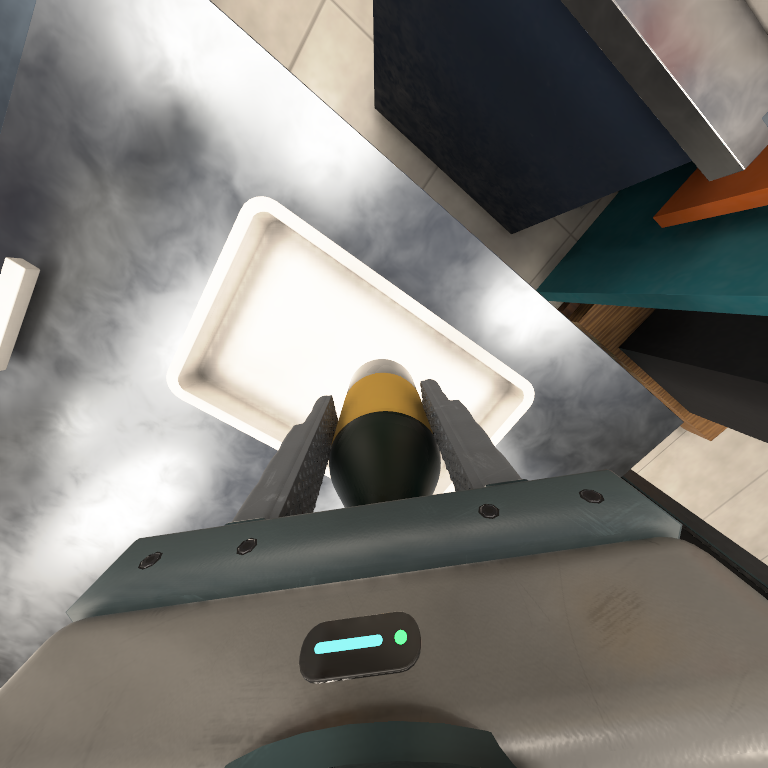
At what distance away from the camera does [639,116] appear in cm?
49.8

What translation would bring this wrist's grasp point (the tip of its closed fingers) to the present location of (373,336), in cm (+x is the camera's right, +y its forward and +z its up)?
(-1.3, 24.2, 8.9)

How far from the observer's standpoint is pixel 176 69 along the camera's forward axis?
13.64 inches

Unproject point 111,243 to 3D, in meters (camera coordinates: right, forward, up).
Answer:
(-0.387, 0.404, 0.199)

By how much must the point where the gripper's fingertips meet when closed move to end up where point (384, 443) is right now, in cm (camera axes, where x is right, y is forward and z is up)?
(0.4, -6.2, -1.7)

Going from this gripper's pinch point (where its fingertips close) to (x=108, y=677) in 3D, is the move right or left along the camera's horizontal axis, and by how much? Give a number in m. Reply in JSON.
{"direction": "left", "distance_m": 0.041}

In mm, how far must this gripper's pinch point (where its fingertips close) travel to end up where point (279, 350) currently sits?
302

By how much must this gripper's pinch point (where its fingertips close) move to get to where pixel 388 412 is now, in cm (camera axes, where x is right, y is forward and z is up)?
(0.6, -4.5, -0.3)

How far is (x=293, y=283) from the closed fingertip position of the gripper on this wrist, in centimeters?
29.9

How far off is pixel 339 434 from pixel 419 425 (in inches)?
1.83

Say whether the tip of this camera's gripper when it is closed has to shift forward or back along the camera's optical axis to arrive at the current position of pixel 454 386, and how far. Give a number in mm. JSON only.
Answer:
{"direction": "forward", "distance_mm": 271}

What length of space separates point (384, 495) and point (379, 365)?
15.0 centimetres

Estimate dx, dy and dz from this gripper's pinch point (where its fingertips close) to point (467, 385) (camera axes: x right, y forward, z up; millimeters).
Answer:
(144, 271, 11)

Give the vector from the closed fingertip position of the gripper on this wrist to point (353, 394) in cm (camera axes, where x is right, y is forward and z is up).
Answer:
(-1.9, 0.4, 0.6)

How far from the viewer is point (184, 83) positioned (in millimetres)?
351

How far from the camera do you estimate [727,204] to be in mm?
580

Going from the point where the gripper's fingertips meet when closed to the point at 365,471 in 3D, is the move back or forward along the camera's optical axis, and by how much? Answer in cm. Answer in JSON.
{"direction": "back", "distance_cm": 7.1}

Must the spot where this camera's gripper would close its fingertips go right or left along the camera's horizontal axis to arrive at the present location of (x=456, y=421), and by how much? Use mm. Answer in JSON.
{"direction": "right", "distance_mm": 38}

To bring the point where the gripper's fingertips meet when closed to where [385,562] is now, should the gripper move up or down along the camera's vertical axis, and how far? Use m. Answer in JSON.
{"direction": "down", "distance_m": 0.023}

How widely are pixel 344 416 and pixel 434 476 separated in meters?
0.07
